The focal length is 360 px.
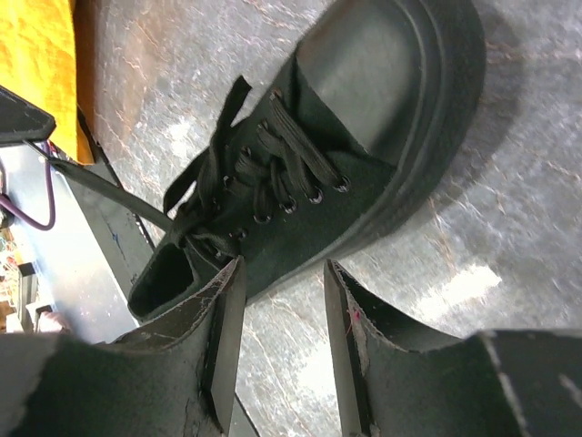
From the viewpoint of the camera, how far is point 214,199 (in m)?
0.180

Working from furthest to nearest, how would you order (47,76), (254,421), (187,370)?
(47,76) → (254,421) → (187,370)

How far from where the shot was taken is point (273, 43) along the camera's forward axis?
20.5cm

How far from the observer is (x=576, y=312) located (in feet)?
0.448

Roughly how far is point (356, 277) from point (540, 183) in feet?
0.330

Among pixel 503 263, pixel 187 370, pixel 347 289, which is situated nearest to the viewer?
pixel 187 370

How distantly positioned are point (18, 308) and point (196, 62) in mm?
926

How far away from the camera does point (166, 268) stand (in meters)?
0.236

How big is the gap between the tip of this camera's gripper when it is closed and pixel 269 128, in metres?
0.063

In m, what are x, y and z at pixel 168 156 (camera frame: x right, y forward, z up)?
(-0.104, 0.307, 0.055)

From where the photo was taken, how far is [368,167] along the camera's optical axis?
0.444ft

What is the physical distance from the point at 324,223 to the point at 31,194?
2.270 ft

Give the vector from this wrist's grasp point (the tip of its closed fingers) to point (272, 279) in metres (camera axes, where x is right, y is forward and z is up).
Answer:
(-0.008, 0.052, -0.014)

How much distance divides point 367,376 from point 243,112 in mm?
198

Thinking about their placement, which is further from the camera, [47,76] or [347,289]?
[47,76]

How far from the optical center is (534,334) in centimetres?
3.4

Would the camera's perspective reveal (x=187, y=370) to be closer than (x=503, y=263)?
Yes

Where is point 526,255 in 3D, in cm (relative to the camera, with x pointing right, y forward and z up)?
(9.6, 14.4, -1.5)

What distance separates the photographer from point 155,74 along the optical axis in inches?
11.55

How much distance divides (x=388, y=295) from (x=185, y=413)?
14.6 cm

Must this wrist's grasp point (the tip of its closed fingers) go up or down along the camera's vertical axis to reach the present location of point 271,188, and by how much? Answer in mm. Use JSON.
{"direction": "up", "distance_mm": 35}

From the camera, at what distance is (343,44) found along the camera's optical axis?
125mm

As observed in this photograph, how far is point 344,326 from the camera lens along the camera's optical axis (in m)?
0.095

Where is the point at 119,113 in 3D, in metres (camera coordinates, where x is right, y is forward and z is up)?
(-0.168, 0.350, 0.105)

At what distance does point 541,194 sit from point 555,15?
2.46 inches

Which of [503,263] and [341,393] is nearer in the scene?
[341,393]

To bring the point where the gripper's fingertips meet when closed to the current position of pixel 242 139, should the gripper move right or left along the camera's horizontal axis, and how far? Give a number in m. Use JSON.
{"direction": "left", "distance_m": 0.022}
